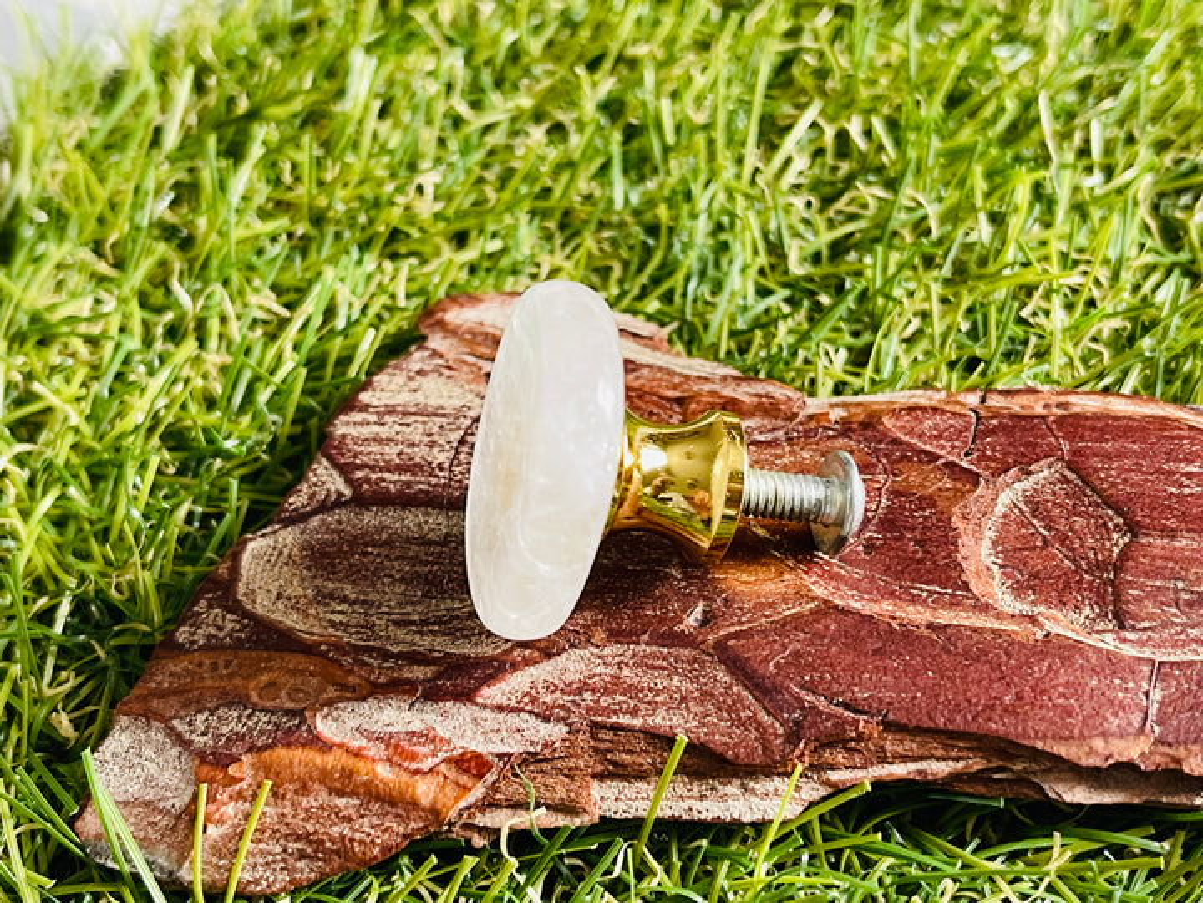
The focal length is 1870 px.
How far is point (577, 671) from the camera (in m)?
0.171
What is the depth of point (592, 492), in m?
0.154
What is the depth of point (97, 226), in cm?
21.7
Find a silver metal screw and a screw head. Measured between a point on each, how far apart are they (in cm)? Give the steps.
Silver metal screw: at (811, 499), depth ≈ 17.1 cm
Screw head: at (844, 502), depth ≈ 17.1 cm
Difference in the image plane ≈ 0.3 cm
Depth difference = 17.1 − 17.1 = 0.0 cm
Distance = √(difference in the image plane² + depth difference²) = √(0.3² + 0.0²) = 0.3 cm
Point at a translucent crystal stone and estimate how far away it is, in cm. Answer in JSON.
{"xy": [543, 459], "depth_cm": 15.5}
